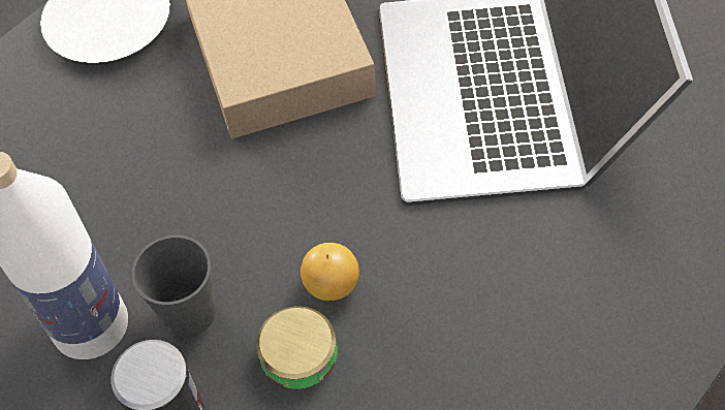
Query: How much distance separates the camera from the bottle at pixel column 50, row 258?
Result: 3.1 feet
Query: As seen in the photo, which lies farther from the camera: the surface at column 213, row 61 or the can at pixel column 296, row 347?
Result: the surface at column 213, row 61
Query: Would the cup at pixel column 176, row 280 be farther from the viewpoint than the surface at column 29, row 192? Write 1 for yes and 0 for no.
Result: 1
